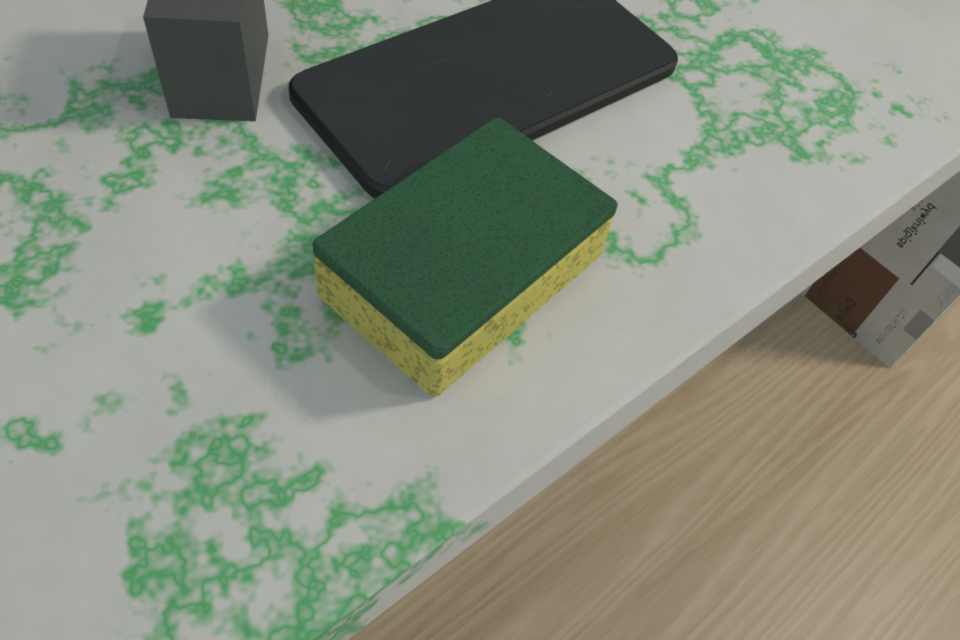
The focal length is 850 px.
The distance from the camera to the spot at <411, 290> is 26.1 cm.
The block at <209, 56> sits 31.0 cm from the camera.
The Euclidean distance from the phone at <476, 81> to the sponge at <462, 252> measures 11.1 cm.
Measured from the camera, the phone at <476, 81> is 35.0 cm away.
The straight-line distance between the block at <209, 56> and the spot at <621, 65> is 17.0 cm.
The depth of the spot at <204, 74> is 31.7 cm.
